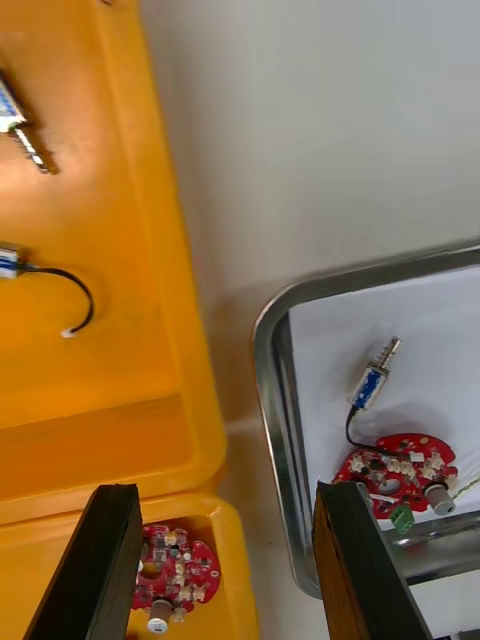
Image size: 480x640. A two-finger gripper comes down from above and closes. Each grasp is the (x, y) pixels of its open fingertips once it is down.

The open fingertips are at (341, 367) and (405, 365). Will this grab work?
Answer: Yes

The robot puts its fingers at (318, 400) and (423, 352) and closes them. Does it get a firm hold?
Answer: Yes

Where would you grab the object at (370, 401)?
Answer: [[350, 355], [392, 382]]

